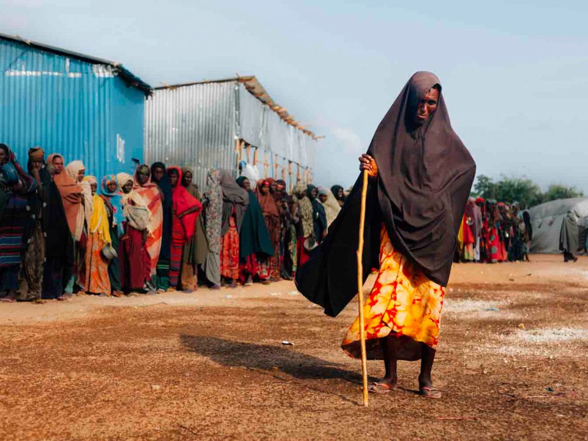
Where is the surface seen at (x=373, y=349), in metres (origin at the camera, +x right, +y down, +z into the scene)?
(0.51, 0.82, 4.30)

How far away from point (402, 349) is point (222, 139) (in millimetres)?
15913

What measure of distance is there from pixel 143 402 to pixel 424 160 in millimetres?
2157

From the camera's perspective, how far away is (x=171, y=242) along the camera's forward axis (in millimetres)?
10727

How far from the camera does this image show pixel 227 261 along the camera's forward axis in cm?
1166

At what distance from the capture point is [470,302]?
9.67 meters

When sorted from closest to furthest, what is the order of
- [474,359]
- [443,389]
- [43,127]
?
[443,389] < [474,359] < [43,127]

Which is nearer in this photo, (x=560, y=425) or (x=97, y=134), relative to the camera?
(x=560, y=425)

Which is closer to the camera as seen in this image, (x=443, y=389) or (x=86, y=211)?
(x=443, y=389)

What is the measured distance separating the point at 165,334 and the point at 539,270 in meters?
13.4

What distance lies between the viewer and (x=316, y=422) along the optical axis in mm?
3381

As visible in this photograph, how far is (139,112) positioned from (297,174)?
426 inches

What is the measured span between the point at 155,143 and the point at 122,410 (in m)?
17.4

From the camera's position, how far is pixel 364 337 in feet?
12.8

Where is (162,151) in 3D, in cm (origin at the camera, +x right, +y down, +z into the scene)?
(-395, -207, 2036)

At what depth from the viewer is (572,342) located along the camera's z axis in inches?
237

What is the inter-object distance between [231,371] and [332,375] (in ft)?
2.29

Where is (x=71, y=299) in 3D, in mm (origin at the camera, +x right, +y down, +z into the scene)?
(-3011, 1073, 9148)

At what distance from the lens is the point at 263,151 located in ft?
73.2

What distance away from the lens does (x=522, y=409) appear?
3.73 metres

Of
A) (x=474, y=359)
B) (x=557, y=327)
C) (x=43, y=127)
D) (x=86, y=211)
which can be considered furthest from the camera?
(x=43, y=127)

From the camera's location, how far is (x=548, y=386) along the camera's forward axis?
4305mm

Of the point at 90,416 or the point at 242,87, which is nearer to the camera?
the point at 90,416
